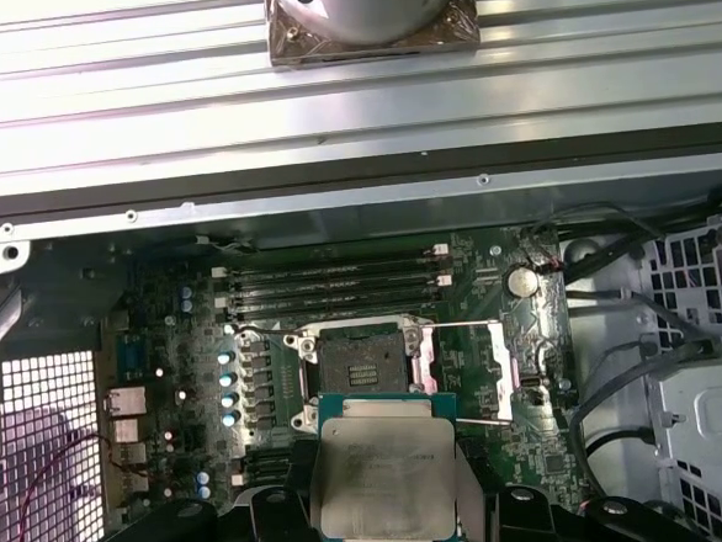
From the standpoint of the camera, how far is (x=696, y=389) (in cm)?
24.6

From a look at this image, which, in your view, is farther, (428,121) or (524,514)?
(428,121)

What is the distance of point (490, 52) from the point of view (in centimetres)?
37.2

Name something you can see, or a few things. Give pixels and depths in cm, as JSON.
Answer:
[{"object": "cpu cover", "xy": [500, 368], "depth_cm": 31.3}]

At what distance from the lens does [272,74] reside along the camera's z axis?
1.226 ft

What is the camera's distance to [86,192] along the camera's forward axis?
19.0cm

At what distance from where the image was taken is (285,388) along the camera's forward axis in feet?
1.082

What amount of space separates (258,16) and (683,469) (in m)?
0.446

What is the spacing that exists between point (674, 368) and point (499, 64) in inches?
9.71

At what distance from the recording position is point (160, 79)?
375mm

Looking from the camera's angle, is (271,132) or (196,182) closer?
(196,182)

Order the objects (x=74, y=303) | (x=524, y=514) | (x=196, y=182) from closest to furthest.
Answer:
(x=524, y=514) < (x=196, y=182) < (x=74, y=303)

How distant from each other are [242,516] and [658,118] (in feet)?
1.270

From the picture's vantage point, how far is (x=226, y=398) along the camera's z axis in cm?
32.2

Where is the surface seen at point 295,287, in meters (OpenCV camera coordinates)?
(-0.045, 0.011, 0.335)

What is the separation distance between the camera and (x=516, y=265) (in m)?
0.333

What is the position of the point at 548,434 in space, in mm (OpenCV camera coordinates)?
(126, 109, 325)

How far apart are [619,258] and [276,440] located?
27.3 cm
